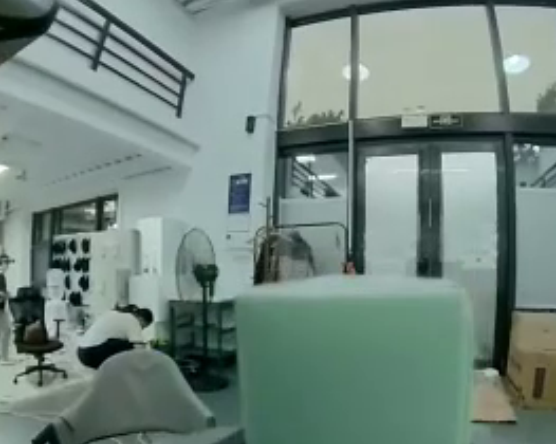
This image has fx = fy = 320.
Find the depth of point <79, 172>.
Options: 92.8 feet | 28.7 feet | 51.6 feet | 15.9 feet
15.9 feet
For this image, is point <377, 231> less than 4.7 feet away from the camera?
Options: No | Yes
No
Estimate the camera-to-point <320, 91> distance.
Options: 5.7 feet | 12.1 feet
12.1 feet
